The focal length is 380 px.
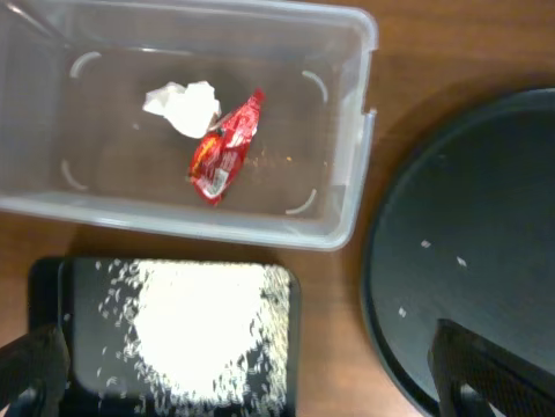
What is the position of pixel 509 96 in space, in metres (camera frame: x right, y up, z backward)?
(0.220, 0.106, -0.370)

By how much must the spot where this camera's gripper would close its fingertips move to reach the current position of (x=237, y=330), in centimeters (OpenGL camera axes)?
(-3.5, -9.5, -30.0)

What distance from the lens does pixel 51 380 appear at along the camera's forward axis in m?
0.085

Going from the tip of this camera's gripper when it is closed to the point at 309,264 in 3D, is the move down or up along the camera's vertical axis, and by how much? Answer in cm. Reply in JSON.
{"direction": "down", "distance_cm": 2.5}

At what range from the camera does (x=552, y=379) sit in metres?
0.067

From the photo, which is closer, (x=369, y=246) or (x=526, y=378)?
(x=526, y=378)

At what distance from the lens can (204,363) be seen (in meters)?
0.396

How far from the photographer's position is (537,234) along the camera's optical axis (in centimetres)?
39.0

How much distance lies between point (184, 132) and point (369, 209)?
0.201 meters

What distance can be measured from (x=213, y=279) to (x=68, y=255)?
0.534 ft

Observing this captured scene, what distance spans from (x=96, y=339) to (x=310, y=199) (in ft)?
0.907

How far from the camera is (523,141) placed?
1.269 ft

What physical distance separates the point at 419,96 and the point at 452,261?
17.0 centimetres

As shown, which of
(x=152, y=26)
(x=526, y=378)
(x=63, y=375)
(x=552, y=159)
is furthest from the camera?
(x=552, y=159)

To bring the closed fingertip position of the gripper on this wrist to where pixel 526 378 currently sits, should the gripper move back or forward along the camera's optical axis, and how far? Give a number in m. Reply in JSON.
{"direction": "back", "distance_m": 0.027}

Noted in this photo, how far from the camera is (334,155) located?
15.19 inches

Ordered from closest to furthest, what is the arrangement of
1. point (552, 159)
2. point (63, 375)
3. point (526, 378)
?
point (526, 378) < point (63, 375) < point (552, 159)

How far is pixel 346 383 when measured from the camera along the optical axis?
39.9 centimetres

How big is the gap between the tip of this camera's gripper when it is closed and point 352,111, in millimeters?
257

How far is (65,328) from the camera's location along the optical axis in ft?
1.294

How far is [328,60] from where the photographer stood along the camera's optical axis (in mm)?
379

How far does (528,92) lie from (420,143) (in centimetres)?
10.6

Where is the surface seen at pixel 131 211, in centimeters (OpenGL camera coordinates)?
(-13.5, -0.3, -33.8)

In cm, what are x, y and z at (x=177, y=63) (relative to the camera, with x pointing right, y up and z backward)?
(-10.5, 15.2, -38.7)

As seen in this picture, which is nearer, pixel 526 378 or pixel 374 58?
pixel 526 378

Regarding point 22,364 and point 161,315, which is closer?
point 22,364

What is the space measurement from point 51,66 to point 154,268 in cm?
23.3
